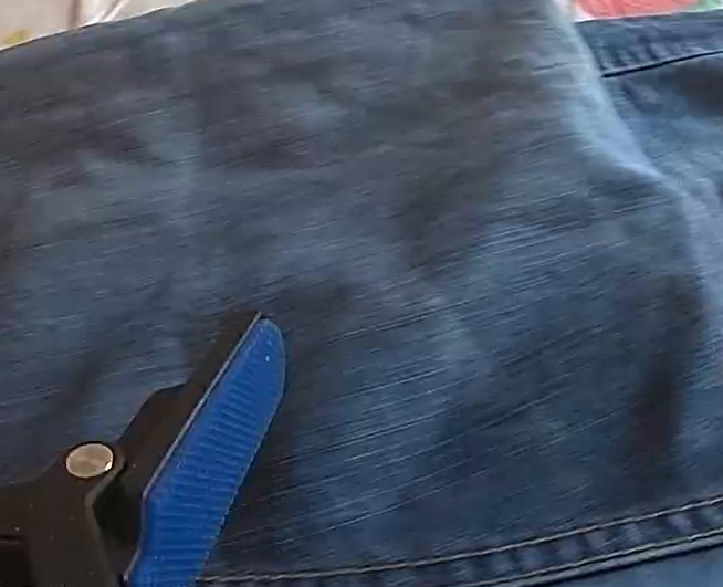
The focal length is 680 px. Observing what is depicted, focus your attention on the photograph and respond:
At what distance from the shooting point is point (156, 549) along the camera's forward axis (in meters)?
0.075

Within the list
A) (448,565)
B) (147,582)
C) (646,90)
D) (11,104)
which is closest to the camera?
(147,582)

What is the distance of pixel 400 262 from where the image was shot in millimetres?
177

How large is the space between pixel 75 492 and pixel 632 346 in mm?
127

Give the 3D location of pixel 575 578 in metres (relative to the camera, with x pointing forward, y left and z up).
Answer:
(0.130, -0.041, -0.061)

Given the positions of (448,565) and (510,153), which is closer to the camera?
(448,565)

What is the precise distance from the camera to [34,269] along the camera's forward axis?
6.95 inches

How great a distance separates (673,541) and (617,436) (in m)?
0.029

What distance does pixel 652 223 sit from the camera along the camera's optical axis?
168 millimetres

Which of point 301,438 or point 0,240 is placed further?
point 0,240

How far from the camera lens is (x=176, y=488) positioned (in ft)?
0.274

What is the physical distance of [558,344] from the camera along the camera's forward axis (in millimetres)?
161

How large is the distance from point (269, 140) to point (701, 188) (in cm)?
13.8

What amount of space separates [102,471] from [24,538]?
0.046 feet

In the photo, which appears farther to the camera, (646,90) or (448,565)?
(646,90)

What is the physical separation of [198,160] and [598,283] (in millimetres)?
114

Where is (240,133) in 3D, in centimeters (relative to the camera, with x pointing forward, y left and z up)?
(19.3, 3.6, 4.5)

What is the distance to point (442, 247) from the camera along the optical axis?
0.581 ft

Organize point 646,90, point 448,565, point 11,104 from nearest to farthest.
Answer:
1. point 448,565
2. point 11,104
3. point 646,90

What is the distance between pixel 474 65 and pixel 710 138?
0.095 m

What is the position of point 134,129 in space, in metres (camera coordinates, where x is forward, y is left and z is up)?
(0.191, 0.068, 0.045)

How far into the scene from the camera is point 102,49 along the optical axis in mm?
198

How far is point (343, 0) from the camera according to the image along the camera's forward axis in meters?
0.206
